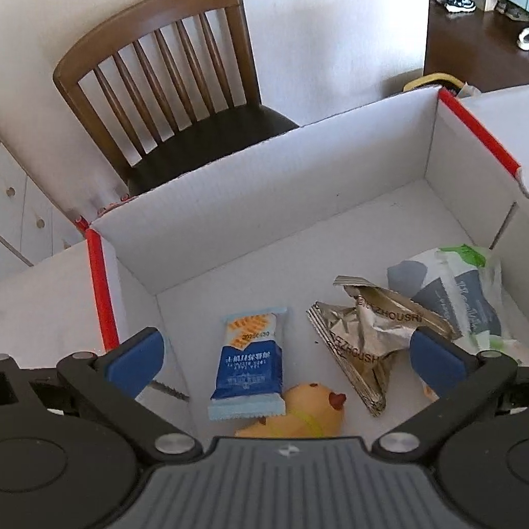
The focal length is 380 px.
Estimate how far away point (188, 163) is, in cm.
87.7
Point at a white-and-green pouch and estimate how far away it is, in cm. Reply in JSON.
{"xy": [460, 293], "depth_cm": 23.8}
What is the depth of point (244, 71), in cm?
89.4
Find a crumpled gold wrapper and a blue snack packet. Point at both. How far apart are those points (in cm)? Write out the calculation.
Crumpled gold wrapper: at (368, 339), depth ≈ 23.1 cm
Blue snack packet: at (248, 367), depth ≈ 24.3 cm
Gap across the image ≈ 7.9 cm
Depth gap = 24.3 − 23.1 = 1.2 cm
Distance = √(gap across the image² + depth gap²) = √(7.9² + 1.2²) = 8.0 cm
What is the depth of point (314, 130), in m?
0.254
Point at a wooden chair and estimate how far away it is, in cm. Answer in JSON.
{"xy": [169, 68], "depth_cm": 81.8}
